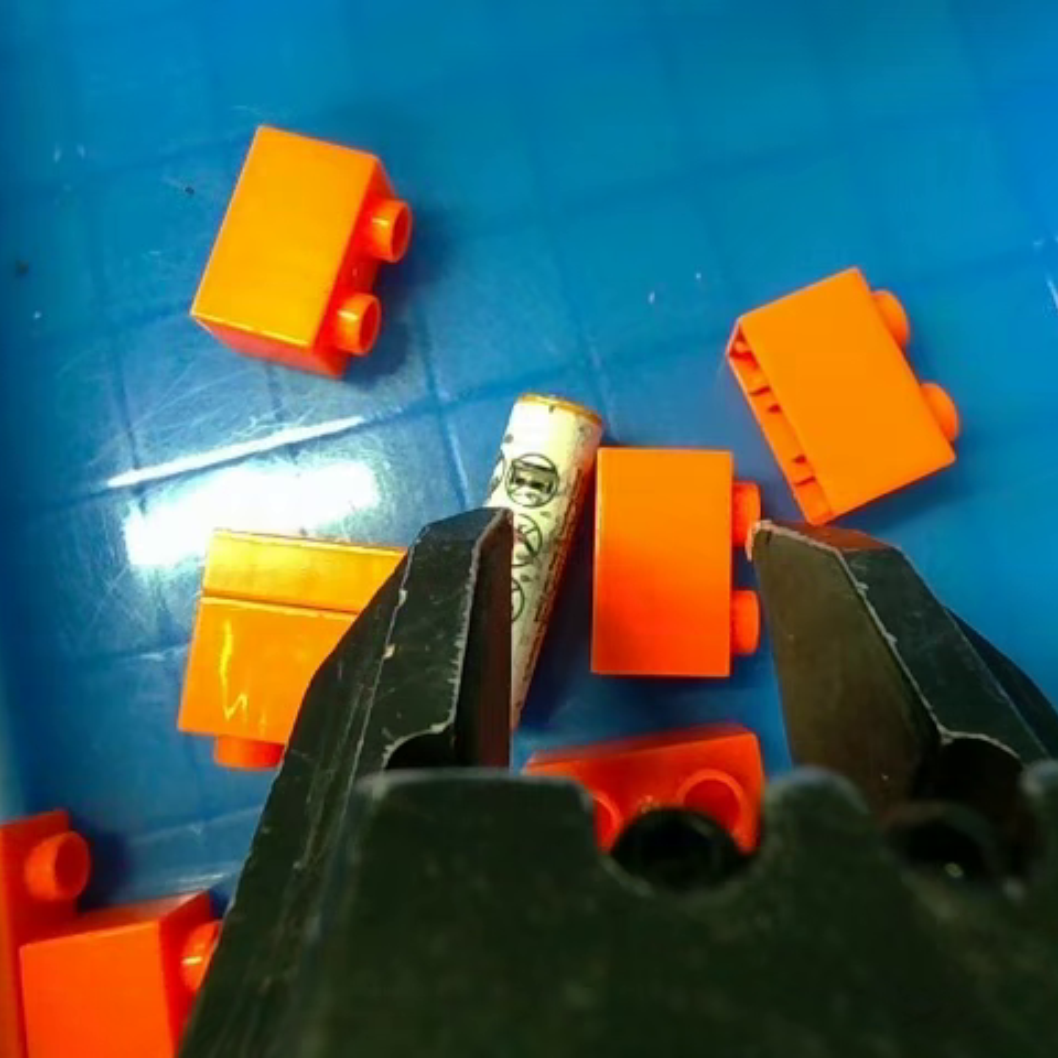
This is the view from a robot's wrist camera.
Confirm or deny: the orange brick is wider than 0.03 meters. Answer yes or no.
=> no
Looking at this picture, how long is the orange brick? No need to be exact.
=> 0.03 meters
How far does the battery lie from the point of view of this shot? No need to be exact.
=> 0.12 meters
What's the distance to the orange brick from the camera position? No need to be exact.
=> 0.11 meters
